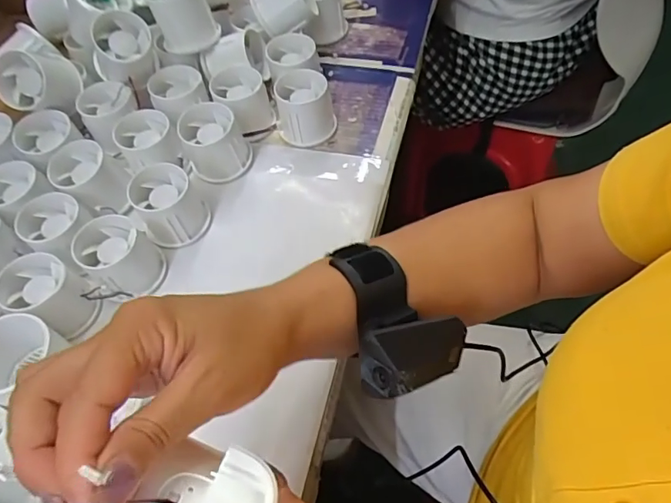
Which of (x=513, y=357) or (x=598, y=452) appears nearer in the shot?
(x=598, y=452)

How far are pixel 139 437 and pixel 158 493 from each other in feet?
0.09

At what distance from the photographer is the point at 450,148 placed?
93.1 centimetres

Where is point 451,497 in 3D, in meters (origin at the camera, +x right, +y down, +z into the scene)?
(0.121, 0.256, 0.501)

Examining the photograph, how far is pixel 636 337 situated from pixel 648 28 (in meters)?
0.68

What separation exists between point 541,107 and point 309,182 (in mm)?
528

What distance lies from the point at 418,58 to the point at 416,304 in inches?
14.42

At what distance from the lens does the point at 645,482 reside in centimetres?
18.5

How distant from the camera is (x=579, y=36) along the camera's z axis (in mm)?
786

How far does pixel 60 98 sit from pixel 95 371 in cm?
38.1

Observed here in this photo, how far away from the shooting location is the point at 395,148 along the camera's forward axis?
19.30 inches

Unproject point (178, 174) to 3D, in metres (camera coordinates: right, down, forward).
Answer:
(-0.134, -0.065, 0.435)

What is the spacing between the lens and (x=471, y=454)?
45.8 cm

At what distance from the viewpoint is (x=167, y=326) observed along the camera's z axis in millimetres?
206

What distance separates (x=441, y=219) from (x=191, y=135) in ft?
0.85

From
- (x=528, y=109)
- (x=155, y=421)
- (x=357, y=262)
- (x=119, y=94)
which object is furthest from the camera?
(x=528, y=109)

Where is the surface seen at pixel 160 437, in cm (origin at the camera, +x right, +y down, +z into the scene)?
(-6.5, 6.9, 18.6)

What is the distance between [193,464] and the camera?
0.20 m

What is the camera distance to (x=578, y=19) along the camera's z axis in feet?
2.50

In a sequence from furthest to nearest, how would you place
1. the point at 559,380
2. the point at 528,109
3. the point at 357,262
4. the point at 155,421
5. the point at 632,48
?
the point at 528,109 → the point at 632,48 → the point at 357,262 → the point at 559,380 → the point at 155,421

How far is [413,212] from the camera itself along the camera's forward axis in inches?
42.92

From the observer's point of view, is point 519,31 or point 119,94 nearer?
point 119,94
